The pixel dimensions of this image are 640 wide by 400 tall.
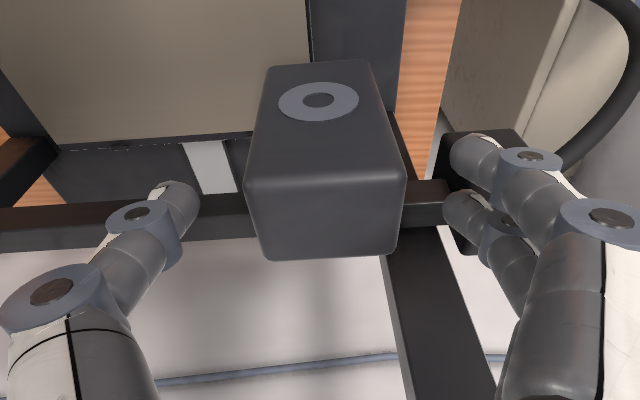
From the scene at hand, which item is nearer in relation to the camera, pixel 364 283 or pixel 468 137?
pixel 468 137

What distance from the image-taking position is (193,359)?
1.234ft

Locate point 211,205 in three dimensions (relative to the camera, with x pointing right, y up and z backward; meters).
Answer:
(-0.064, -0.003, -0.194)

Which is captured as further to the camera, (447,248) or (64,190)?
(447,248)

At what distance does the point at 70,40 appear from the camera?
0.225 m

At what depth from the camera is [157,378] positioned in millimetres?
364

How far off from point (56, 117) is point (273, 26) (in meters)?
0.194

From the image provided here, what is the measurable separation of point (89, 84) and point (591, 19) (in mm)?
481

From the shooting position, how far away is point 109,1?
0.210 metres

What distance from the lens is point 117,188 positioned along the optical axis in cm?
36.7

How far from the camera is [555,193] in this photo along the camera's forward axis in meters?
0.078

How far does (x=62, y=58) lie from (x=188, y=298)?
0.305 meters

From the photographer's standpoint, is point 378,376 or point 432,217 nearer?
point 432,217

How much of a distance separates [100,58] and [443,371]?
11.42 inches

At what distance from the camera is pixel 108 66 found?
238 millimetres

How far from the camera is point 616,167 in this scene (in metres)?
0.423

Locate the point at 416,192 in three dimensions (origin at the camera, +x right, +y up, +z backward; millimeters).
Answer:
(56, 4, -191)

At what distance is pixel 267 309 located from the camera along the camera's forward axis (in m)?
0.415

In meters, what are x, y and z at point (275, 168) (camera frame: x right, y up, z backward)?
(-0.017, 0.012, -0.127)

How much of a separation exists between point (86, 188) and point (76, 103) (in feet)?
0.471

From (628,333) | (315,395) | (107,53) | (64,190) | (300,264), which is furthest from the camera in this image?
(300,264)

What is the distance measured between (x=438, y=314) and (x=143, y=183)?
0.333m

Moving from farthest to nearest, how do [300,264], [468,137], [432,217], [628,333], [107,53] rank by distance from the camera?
[300,264]
[107,53]
[432,217]
[468,137]
[628,333]
